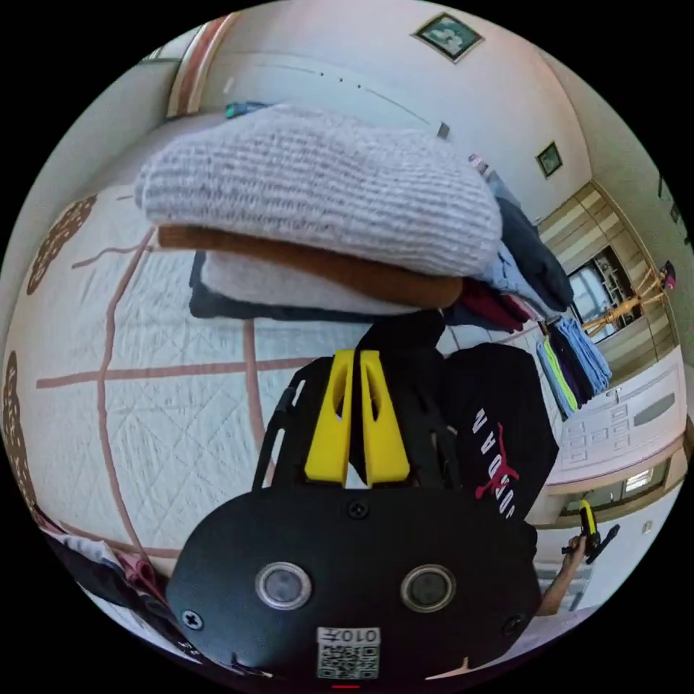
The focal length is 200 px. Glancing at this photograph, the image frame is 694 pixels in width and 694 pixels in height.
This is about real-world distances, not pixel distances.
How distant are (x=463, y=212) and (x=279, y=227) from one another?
0.601 ft

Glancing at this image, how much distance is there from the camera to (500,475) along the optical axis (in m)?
0.336

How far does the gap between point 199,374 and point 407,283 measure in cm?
29.0

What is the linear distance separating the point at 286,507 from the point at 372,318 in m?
0.308

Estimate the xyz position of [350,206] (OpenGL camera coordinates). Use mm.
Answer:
(1, 109, -127)

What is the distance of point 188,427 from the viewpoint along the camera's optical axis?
182mm

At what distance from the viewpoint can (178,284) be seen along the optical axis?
22.6cm

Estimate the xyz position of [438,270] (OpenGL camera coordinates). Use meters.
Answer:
(0.113, 0.106, -0.230)

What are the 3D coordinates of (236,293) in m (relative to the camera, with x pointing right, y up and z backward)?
(-0.123, 0.067, -0.195)

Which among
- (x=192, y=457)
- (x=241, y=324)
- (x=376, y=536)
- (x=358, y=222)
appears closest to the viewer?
(x=376, y=536)

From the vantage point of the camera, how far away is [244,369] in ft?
0.771

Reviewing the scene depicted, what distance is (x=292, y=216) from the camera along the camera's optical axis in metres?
0.110

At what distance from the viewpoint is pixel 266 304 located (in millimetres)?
233

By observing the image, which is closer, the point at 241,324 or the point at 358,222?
the point at 358,222

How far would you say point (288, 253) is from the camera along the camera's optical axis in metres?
0.155

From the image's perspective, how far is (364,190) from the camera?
0.130 meters

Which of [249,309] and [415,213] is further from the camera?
[249,309]

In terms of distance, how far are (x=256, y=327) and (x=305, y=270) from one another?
0.125 meters

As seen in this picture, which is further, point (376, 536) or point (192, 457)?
point (192, 457)

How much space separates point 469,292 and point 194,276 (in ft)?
1.766

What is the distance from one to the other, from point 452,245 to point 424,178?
3.02 inches

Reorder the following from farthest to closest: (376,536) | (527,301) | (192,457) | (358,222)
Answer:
1. (527,301)
2. (192,457)
3. (358,222)
4. (376,536)

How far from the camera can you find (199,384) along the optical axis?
8.02 inches
